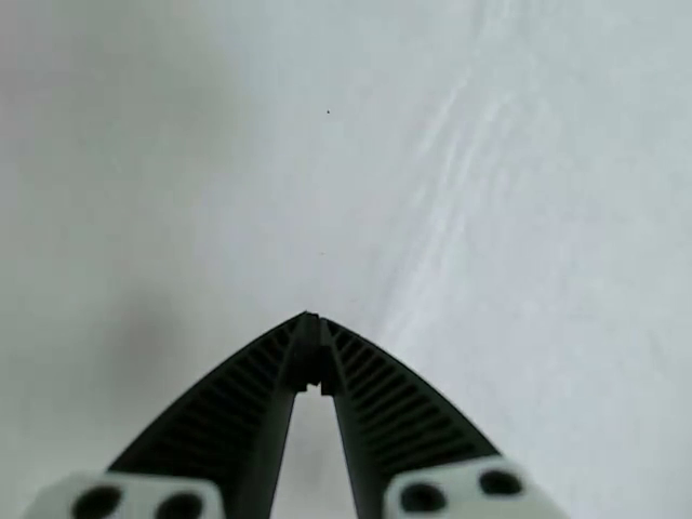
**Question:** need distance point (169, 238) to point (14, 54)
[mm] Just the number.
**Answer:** 109

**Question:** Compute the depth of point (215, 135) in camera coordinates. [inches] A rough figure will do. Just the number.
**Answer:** 9

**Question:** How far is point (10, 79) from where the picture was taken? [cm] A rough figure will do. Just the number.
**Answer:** 22

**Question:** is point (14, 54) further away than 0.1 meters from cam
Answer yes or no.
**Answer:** Yes

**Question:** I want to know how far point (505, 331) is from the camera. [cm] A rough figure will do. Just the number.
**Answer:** 22

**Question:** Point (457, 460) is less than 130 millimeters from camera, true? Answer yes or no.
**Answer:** Yes

